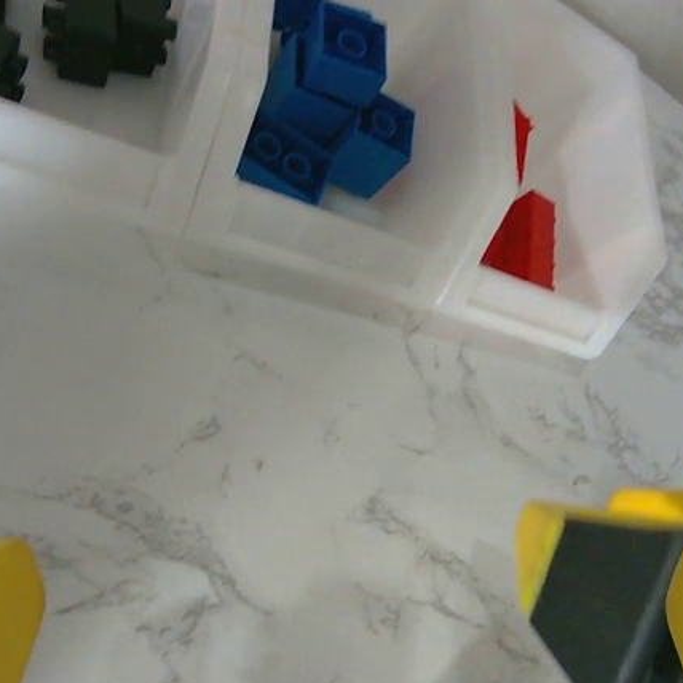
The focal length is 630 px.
Check this for me: is the blue lego at (375, 144) wider than 8 cm? (Y/N) Answer: N
Imagine someone sliding the stray red lego at (521, 251) over to the blue lego at (375, 144). Right or left, in the image? Answer: left
In the picture, does the path from the stray red lego at (521, 251) to the blue lego at (375, 144) go down or up? Answer: up
